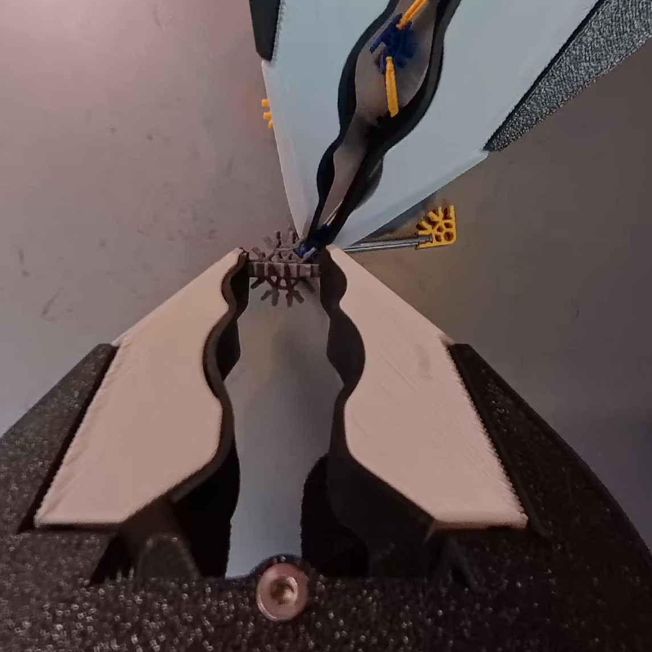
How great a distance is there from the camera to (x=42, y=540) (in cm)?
6.0

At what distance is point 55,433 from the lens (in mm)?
73

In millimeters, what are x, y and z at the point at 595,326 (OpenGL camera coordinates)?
(102, 0, -185)

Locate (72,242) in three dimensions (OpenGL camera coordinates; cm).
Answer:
(-9.8, 3.2, -16.7)

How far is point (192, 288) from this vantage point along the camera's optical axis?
111mm

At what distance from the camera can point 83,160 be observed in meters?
0.166

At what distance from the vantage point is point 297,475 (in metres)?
0.177

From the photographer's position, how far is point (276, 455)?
0.579 feet

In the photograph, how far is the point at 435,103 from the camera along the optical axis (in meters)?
0.112

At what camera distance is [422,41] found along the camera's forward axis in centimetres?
17.6

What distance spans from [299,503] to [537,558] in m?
0.126

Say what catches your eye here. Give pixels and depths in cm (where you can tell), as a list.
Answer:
- grey table (41, 169): 16.4 cm
- grey snowflake connector (281, 279): 13.3 cm
- grey rod (380, 245)
- yellow-and-blue rod chain (395, 51)
